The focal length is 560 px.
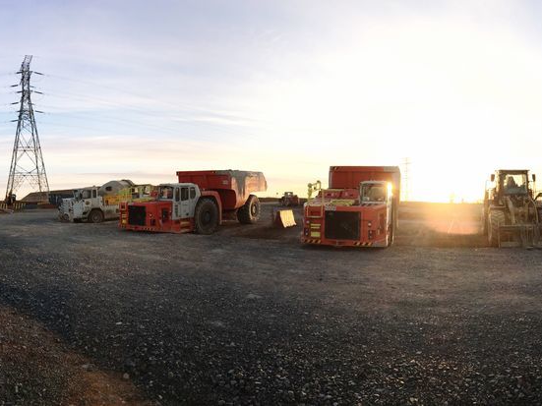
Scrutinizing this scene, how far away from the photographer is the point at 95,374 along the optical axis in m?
5.73

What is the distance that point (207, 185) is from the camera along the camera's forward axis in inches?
1004

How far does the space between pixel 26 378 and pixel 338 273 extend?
23.1 feet

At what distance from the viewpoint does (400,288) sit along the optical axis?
963 cm

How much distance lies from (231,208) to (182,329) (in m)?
18.9

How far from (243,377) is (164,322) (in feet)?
7.26

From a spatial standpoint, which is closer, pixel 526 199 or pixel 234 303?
pixel 234 303

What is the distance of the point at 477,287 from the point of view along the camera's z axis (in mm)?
9488

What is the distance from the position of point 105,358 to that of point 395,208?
45.7ft

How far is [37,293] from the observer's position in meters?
9.64

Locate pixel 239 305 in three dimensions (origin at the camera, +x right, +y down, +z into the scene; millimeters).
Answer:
(-407, 1473, 8434)

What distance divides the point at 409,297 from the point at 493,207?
32.7 feet

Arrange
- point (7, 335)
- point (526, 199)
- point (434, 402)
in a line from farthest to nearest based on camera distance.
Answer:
point (526, 199) > point (7, 335) > point (434, 402)

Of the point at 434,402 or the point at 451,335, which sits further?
the point at 451,335

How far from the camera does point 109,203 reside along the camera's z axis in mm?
32444

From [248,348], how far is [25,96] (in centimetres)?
5247

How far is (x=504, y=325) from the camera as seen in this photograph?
6632 mm

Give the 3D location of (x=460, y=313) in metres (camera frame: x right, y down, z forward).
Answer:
(2.61, 1.54, 7.47)

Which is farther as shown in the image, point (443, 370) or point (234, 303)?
point (234, 303)

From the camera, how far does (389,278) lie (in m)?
10.8

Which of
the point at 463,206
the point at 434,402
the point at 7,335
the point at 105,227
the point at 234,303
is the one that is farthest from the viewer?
the point at 463,206

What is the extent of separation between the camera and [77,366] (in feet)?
19.4

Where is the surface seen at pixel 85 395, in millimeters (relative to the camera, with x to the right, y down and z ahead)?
(-1490, 1608, 5177)
